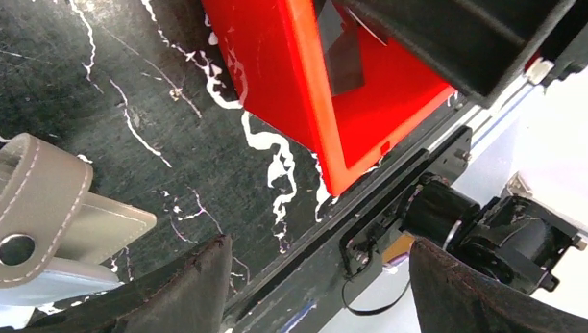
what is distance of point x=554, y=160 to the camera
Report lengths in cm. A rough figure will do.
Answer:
60 cm
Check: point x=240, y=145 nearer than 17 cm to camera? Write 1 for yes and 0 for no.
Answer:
0
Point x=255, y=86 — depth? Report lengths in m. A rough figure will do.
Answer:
0.19 m
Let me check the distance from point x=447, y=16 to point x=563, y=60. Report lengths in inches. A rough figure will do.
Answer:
2 in
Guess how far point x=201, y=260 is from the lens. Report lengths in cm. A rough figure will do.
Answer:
12 cm
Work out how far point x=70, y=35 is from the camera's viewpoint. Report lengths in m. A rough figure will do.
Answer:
0.16 m
